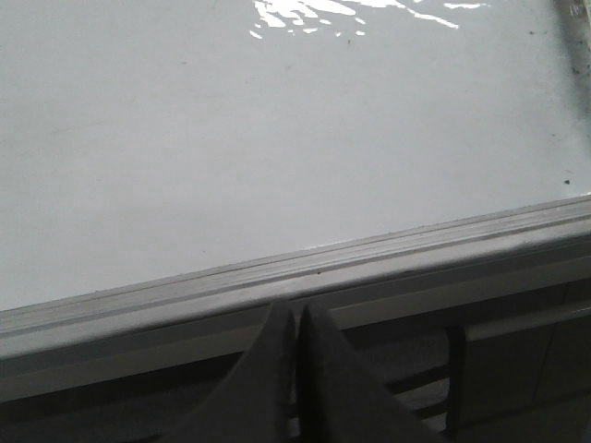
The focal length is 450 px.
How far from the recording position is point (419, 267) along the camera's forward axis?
0.205 m

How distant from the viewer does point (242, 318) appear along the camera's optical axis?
7.89 inches

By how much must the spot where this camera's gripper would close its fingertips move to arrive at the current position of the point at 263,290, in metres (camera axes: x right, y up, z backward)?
(-0.014, -0.005, -0.083)

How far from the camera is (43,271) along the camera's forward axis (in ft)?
0.643

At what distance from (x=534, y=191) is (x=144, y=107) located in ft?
0.604

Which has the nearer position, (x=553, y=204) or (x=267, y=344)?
(x=267, y=344)

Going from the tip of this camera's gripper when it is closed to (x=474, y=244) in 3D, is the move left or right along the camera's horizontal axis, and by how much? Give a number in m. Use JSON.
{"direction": "right", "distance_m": 0.081}

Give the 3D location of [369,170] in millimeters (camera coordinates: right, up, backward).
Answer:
(34, 15, -211)

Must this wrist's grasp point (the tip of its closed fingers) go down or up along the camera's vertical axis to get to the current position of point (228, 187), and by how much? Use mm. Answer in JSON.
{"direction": "up", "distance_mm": 40}

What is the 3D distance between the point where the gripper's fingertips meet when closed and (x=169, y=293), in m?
0.097

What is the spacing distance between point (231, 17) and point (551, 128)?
0.160 meters

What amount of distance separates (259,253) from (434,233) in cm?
8.0

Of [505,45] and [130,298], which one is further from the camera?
[505,45]

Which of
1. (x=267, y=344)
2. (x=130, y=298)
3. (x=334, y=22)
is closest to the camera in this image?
(x=267, y=344)

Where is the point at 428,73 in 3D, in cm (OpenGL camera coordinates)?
(6.3, 6.2, -21.8)

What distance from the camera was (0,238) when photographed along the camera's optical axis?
0.643 feet

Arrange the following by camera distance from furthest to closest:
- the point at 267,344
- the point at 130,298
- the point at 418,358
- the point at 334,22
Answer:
the point at 418,358 → the point at 334,22 → the point at 130,298 → the point at 267,344

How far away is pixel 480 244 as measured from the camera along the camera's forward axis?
8.19 inches

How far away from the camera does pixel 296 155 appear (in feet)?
0.686

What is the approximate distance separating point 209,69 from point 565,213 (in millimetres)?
178

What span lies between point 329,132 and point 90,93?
0.108m

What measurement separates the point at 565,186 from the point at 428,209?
0.221ft

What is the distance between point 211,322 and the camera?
0.652 ft

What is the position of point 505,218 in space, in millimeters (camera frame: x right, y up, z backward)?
(97, -7, -212)

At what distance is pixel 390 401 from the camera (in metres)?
0.072

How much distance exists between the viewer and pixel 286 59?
0.213 metres
